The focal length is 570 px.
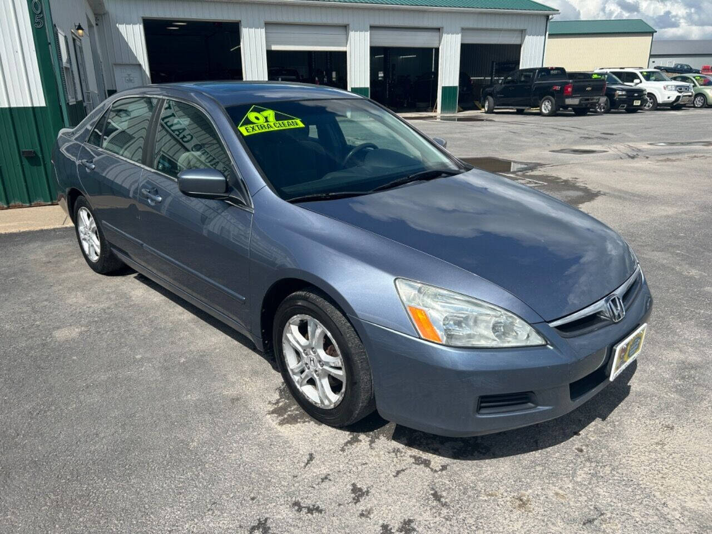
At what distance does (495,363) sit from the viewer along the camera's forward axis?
2287 millimetres

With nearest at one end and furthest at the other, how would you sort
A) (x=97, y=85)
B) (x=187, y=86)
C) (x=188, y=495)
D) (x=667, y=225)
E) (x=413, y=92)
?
(x=188, y=495)
(x=187, y=86)
(x=667, y=225)
(x=97, y=85)
(x=413, y=92)

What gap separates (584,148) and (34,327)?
12321 millimetres

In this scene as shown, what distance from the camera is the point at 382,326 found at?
7.91 feet

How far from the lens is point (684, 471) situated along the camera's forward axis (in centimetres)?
253

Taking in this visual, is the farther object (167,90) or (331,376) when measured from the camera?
(167,90)

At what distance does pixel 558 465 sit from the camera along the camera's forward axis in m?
2.59

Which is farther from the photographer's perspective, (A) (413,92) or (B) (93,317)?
(A) (413,92)

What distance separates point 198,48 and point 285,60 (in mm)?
5634

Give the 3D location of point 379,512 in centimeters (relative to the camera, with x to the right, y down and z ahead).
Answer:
(10, 101, 233)

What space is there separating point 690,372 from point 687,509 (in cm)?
127

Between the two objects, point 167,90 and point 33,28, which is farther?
point 33,28

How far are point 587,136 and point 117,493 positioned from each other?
15.7 m

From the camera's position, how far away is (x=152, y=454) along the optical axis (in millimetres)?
2707

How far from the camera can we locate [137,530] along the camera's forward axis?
2.25 m

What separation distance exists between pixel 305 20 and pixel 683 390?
2084 cm

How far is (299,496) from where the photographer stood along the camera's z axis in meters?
2.42

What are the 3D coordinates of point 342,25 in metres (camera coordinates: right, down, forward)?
(-0.51, -9.44, 22.16)

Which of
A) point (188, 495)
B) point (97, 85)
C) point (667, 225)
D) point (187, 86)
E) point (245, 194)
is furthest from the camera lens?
point (97, 85)

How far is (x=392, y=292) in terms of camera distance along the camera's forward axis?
2416 millimetres

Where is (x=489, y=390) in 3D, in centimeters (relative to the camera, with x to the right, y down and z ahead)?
(55, 51, 232)

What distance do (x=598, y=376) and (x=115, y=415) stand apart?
2450mm

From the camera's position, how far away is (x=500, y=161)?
11.4 m
